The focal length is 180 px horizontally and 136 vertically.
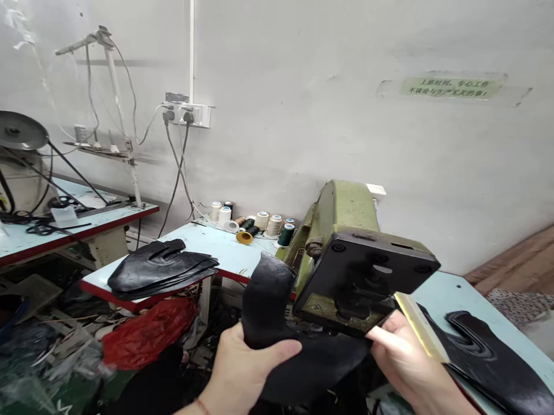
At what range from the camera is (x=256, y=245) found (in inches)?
25.92

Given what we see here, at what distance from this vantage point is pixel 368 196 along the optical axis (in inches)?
12.11

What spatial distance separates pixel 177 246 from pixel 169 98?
0.703 m

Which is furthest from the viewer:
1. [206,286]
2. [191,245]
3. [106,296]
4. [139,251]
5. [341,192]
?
[206,286]

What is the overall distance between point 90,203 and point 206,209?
0.483 m

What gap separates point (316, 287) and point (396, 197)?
23.49 inches

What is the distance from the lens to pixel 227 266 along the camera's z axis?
520 millimetres

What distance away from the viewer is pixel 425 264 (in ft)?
0.475

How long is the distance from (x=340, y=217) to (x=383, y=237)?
86 millimetres

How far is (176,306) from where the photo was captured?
86.7 cm

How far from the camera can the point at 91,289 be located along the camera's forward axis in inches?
14.90

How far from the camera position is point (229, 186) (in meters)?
0.741

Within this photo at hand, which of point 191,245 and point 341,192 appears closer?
point 341,192

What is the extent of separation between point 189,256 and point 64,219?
1.477 feet

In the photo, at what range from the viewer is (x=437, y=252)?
70.5 cm

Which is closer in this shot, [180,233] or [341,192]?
[341,192]

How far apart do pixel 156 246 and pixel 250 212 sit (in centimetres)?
38.3

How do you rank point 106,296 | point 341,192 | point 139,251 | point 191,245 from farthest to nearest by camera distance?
point 191,245 → point 139,251 → point 106,296 → point 341,192

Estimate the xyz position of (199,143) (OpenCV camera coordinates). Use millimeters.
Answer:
(-306, -338, 682)

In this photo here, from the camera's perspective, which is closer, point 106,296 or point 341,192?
point 341,192

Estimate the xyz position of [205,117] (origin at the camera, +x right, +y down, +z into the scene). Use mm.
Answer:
(-248, -419, 598)

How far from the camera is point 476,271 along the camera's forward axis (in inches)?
27.94

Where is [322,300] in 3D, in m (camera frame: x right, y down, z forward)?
(0.046, 0.126, 0.191)
